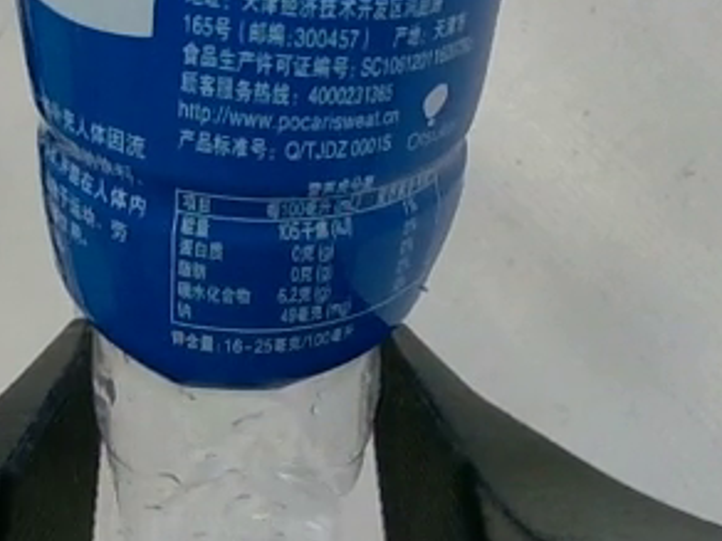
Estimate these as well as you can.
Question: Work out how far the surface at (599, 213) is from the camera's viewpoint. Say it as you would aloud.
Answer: three hundred sixty-six millimetres

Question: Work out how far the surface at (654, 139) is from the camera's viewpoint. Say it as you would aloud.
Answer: three hundred sixty-seven millimetres

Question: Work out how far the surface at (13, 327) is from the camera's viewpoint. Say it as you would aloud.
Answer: four hundred thirty millimetres

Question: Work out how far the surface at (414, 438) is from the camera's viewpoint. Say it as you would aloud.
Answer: ninety-five millimetres

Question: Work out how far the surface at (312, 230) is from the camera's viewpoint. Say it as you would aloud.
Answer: one hundred two millimetres

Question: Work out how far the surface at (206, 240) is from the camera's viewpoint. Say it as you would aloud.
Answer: one hundred one millimetres

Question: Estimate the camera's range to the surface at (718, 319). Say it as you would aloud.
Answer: three hundred forty-five millimetres

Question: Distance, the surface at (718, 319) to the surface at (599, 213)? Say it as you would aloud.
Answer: fifty-four millimetres

